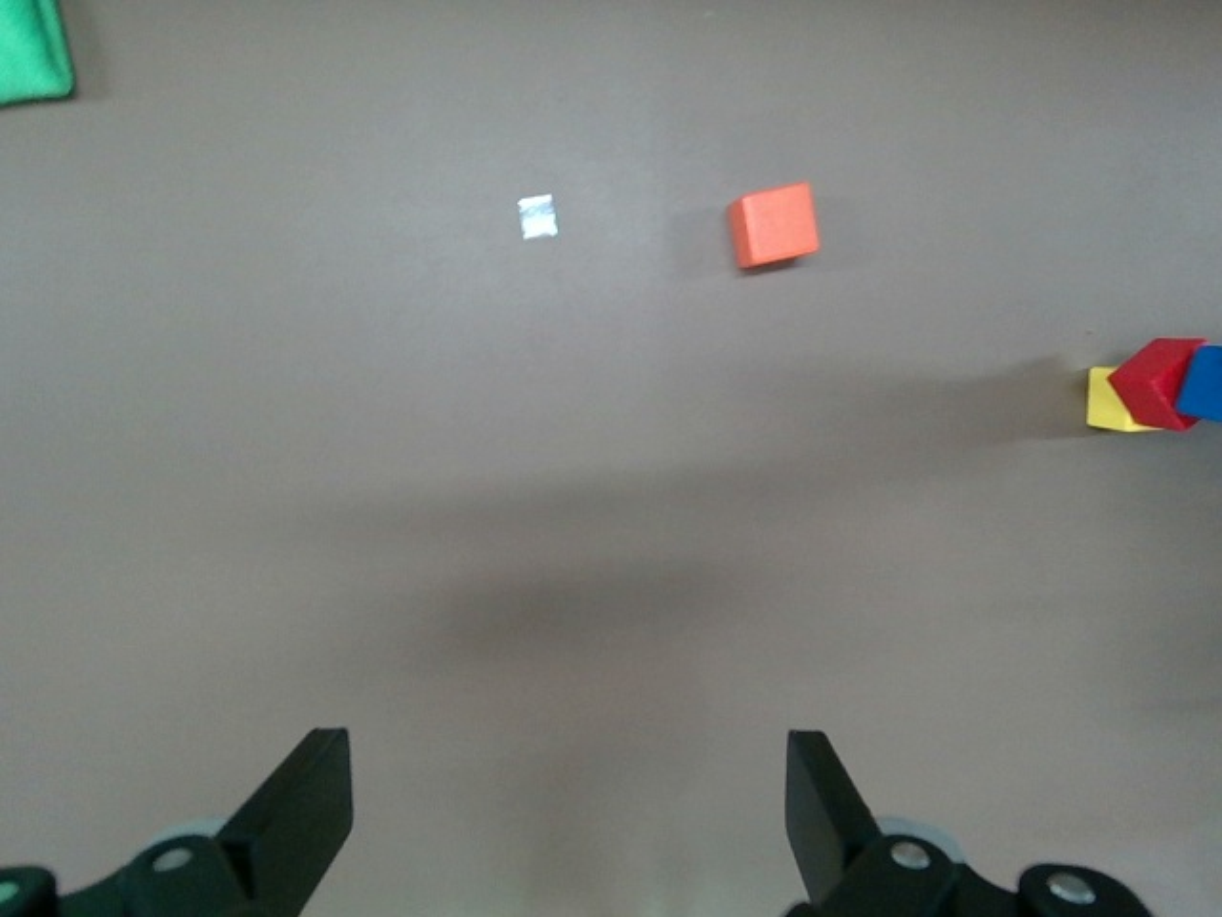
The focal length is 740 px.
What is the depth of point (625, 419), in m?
0.601
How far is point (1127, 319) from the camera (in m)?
0.617
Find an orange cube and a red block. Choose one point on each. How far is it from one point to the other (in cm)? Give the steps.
Orange cube: at (774, 228), depth ≈ 53.5 cm
Red block: at (1148, 383), depth ≈ 54.3 cm
Offset across the image ≈ 30.1 cm
Depth offset = 54.3 - 53.5 = 0.8 cm
Straight-line distance = √(offset across the image² + depth offset²) = √(30.1² + 0.8²) = 30.1 cm
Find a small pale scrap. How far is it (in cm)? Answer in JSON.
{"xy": [537, 211], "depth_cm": 56.8}
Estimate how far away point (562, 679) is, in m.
0.637
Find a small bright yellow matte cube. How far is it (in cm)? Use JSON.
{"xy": [1104, 409], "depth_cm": 61.4}
